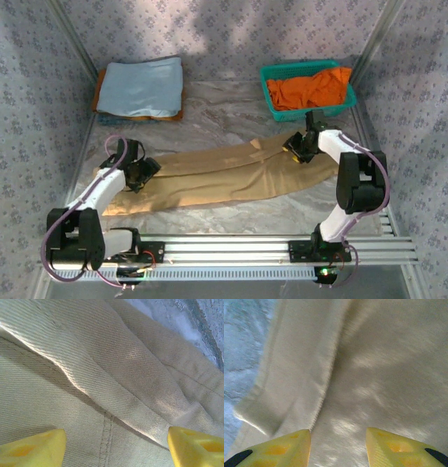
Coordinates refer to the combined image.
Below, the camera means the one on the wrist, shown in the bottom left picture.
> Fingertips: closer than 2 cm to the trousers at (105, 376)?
no
